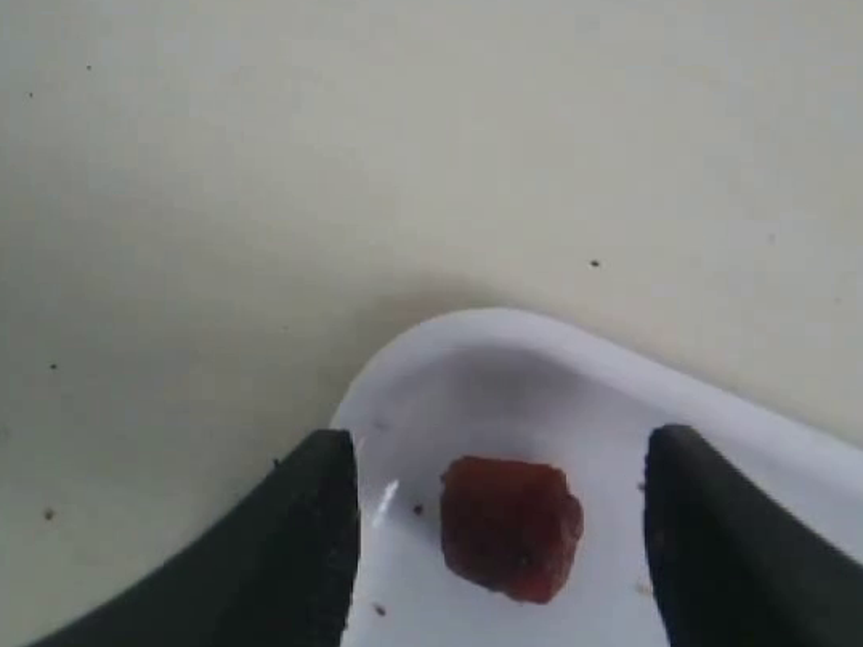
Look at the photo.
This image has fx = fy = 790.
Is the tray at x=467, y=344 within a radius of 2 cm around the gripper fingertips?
no

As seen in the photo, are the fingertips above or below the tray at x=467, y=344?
below

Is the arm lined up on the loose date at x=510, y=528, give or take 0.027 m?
yes

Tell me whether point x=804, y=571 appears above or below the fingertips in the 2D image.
below

